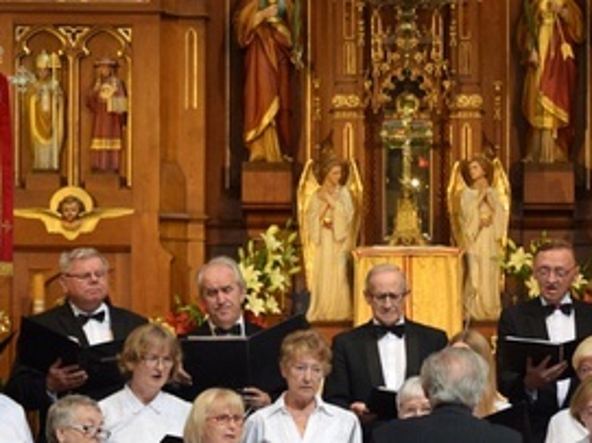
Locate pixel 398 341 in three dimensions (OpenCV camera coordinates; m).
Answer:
(0.38, 0.45, 8.72)

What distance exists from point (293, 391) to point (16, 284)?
5.82m

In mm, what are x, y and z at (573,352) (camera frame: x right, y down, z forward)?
(990, 468, 8255)

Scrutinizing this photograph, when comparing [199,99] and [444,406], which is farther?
[199,99]

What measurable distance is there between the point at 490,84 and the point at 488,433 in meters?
7.10

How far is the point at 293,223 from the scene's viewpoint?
526 inches

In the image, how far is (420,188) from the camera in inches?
520

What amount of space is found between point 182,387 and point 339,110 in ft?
17.7

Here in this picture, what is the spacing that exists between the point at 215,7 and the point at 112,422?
21.2 ft

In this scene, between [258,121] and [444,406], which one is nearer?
[444,406]

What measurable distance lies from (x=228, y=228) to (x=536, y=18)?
220 cm

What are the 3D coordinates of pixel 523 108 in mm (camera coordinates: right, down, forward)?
(1339, -671, 13672)

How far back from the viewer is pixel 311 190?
1296 centimetres

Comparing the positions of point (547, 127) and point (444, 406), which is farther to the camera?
point (547, 127)

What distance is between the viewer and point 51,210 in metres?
13.3

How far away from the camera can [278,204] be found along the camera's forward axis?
13.7m

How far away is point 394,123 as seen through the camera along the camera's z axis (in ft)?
43.5

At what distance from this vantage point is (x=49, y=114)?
44.0 feet

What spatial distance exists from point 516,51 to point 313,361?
21.4 ft

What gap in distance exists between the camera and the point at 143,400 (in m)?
7.76

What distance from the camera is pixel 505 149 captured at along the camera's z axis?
1366 centimetres
